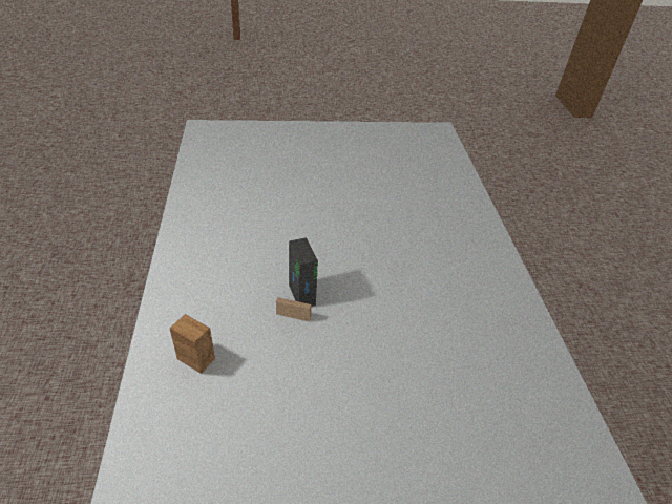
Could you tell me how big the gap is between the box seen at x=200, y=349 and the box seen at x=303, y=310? 117 mm
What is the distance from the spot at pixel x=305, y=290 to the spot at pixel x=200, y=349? 181 mm
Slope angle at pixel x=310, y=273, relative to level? 90°
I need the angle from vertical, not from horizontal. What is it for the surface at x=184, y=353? 0°
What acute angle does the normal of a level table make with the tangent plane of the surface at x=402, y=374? 90°
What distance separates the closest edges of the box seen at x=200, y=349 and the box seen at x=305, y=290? 150 mm
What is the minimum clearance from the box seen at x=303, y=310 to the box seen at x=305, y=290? 11 mm
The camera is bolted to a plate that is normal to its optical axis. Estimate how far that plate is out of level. 48°
